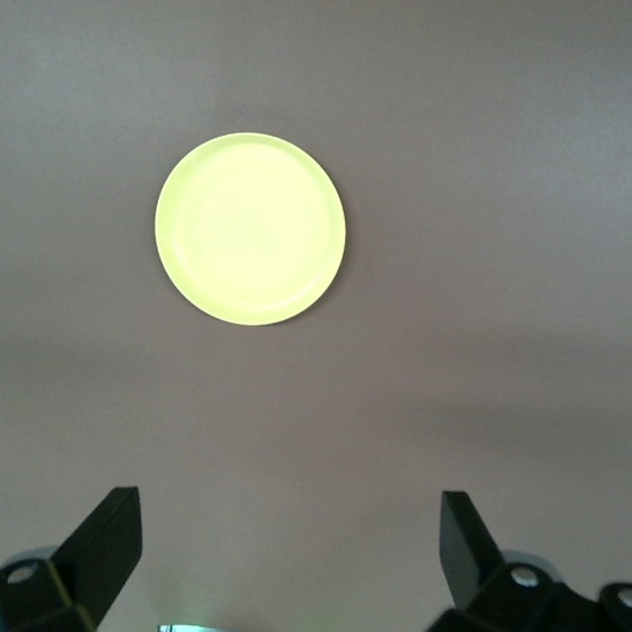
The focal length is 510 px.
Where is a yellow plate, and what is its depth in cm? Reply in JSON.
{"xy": [249, 229], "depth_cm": 51.0}
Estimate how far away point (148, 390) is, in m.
0.554
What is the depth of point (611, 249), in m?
0.512
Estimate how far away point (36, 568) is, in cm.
10.9
